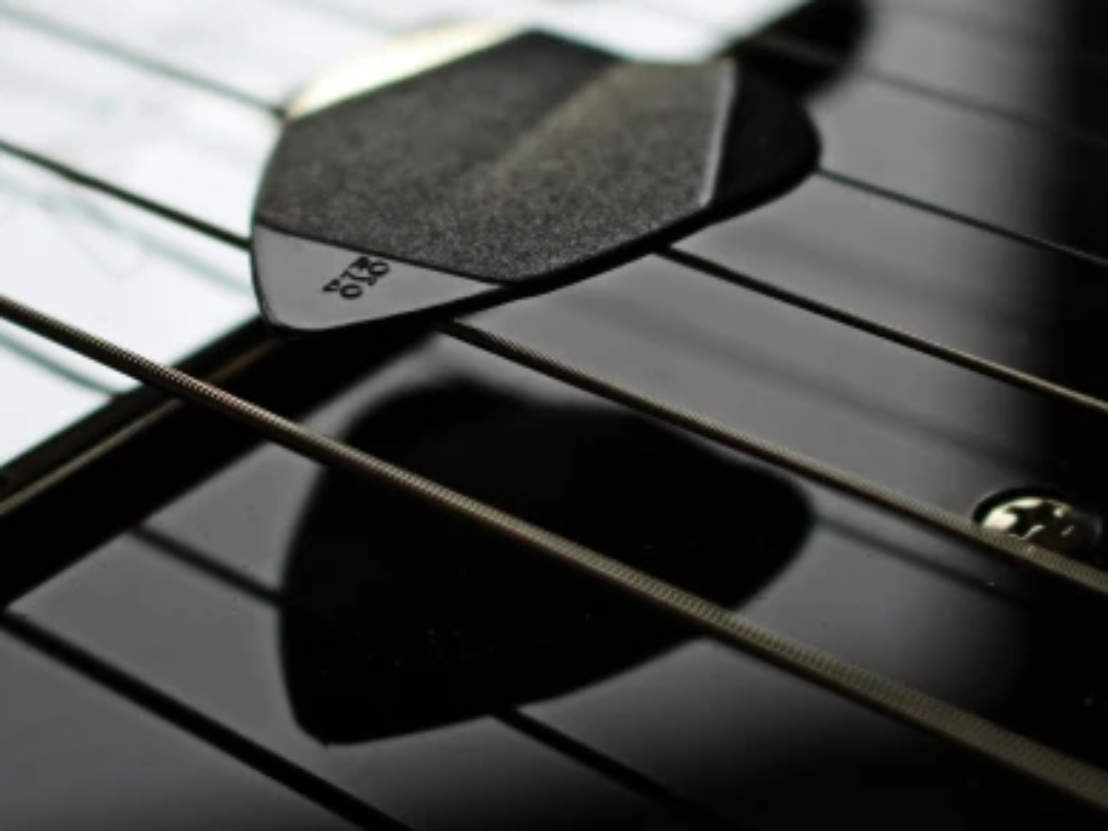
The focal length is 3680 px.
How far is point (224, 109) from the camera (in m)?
0.209
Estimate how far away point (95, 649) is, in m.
0.173
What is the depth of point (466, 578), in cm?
17.6
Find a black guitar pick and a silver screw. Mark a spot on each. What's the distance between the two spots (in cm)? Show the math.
Black guitar pick: at (504, 169), depth ≈ 18.9 cm
Silver screw: at (1043, 524), depth ≈ 17.8 cm
Offset in the image plane ≈ 3.1 cm
Depth offset = 18.9 − 17.8 = 1.1 cm
Distance = √(offset in the image plane² + depth offset²) = √(3.1² + 1.1²) = 3.3 cm
